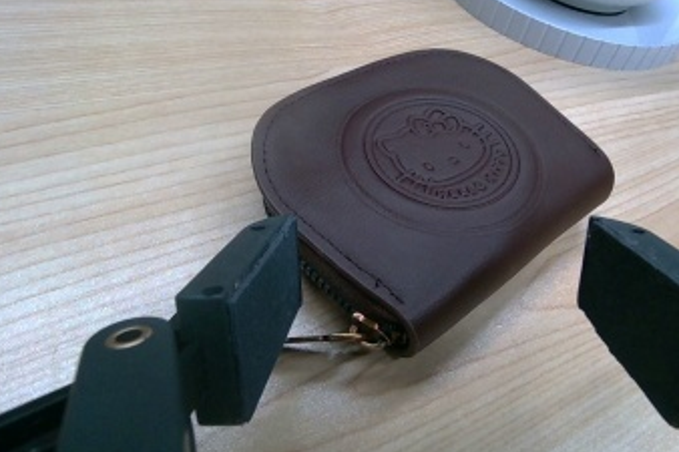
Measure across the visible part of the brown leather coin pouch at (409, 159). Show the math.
True size ≈ 8.7 cm
Edge pixels: (340, 76), (508, 278)
Size in the image = √((508 - 340)² + (278 - 76)²) = 263 px
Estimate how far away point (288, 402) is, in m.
0.110
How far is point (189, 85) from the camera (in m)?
0.172
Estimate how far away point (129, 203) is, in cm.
13.4
